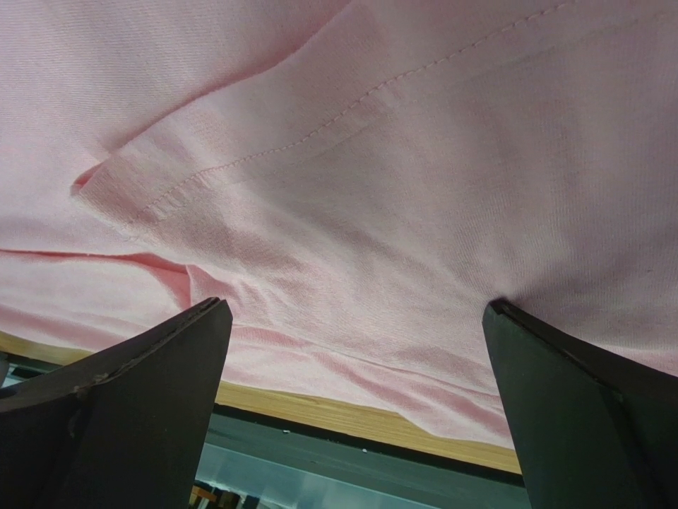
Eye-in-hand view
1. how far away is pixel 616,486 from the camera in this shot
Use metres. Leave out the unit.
0.073
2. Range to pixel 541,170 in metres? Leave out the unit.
0.100
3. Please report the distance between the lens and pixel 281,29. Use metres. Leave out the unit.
0.097
